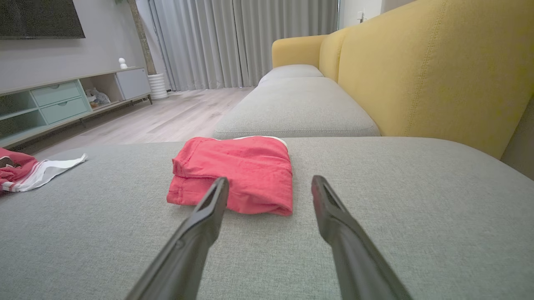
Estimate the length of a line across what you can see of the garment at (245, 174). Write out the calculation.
Physical size ≈ 15.8 cm
Endpoints: (173, 170), (292, 177)
Size in the image = √((292 - 173)² + (177 - 170)²) = 119 px
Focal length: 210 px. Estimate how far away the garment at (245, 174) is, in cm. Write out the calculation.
Distance from the camera = focal length × physical size / size in the image = 210 × 15.8 / 119 = 27.9 cm
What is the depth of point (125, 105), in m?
2.908
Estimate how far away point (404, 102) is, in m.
0.562
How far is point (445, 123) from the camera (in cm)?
52.2
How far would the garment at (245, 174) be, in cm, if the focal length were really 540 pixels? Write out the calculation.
Distance from the camera = focal length × physical size / size in the image = 540 × 15.8 / 119 = 71.7 cm
